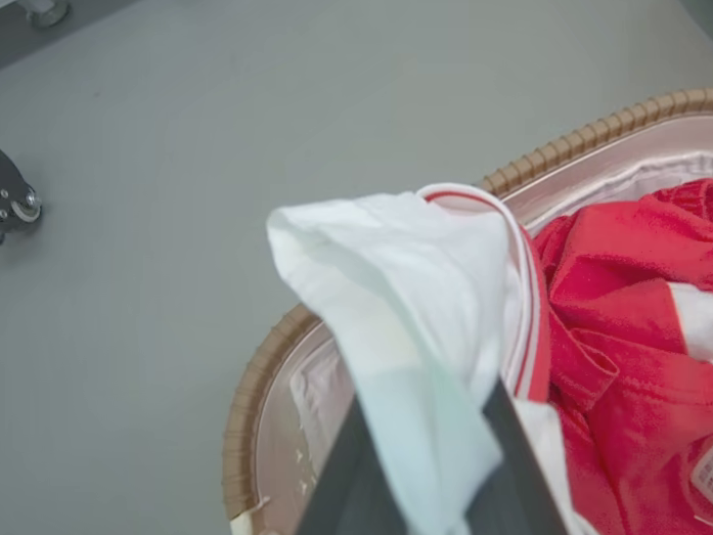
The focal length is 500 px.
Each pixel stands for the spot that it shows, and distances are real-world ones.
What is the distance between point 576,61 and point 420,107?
0.445ft

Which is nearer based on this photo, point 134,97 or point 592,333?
point 592,333

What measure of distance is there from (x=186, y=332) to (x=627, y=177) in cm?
30.0

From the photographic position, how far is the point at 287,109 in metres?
0.412

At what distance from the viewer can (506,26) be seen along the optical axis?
410 mm

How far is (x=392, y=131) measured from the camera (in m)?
0.393

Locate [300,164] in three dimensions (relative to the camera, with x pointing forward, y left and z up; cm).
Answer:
(39.5, 4.2, 8.1)

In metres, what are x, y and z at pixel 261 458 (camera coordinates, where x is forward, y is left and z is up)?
(0.190, 0.035, -0.072)

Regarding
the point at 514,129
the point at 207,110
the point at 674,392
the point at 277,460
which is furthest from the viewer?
the point at 207,110

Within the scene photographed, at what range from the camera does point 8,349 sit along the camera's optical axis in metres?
0.381

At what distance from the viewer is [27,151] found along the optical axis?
0.433 m

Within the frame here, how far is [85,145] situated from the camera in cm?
42.7

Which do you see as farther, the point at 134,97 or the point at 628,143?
the point at 134,97

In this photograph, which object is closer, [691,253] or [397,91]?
[691,253]

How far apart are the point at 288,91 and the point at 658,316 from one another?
34.2cm

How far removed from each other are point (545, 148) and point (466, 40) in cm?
24.6

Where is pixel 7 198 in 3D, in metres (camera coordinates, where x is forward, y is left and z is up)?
(0.372, 0.244, 0.048)

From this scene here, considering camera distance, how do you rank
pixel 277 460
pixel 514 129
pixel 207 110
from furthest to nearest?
1. pixel 207 110
2. pixel 514 129
3. pixel 277 460

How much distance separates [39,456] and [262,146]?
0.270m

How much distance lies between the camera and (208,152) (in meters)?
0.410

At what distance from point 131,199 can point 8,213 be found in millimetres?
79

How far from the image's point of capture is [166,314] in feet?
1.222

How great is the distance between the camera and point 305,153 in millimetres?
397
